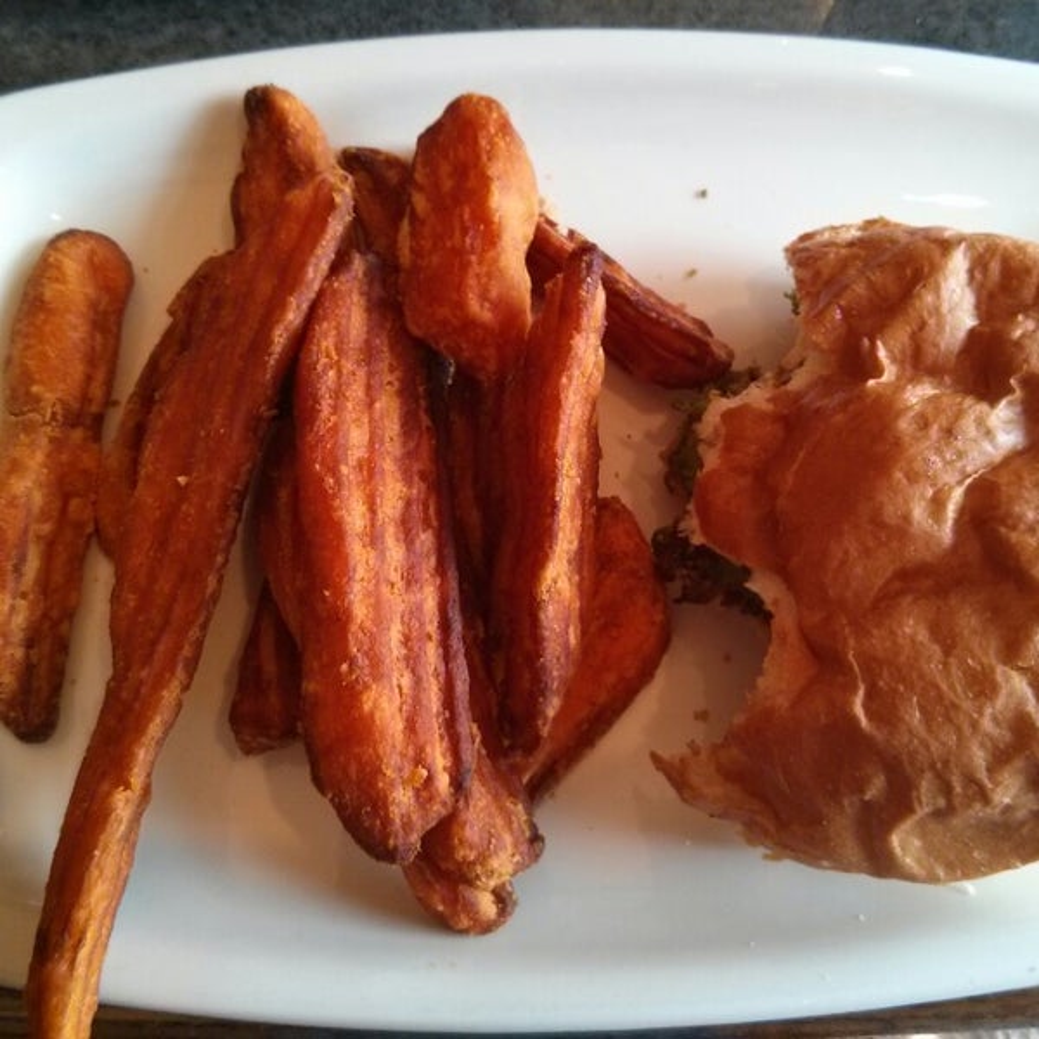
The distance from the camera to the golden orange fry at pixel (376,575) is 0.250 m.
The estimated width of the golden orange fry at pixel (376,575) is 0.024 m.
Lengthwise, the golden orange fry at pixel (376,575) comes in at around 0.098 m.
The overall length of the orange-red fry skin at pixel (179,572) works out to 0.148 m.
